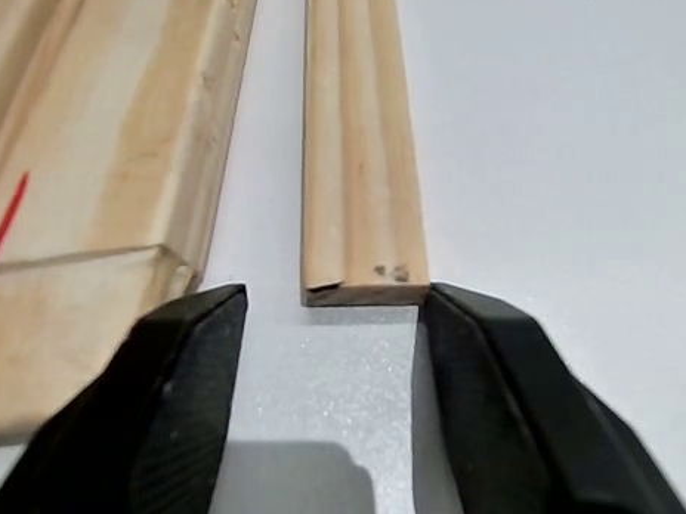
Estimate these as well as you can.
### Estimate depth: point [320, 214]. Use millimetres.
About 106 millimetres from the camera.

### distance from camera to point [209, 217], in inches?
It's roughly 4.6 inches from the lens.

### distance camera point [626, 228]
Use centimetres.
Around 11.2 centimetres.

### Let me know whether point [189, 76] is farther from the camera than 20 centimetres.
no

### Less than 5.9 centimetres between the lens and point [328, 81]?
no

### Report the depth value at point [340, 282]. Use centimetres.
The camera is 9.8 centimetres from point [340, 282].

